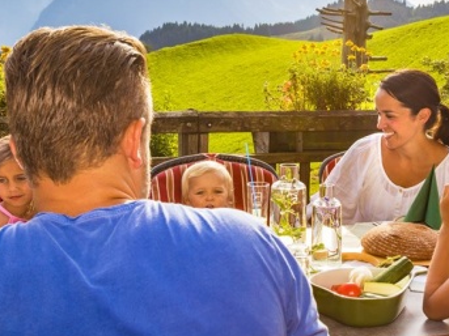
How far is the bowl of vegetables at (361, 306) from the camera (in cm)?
187.4
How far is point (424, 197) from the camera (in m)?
2.641
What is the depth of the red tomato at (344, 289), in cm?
187.4
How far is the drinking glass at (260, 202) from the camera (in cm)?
240.6
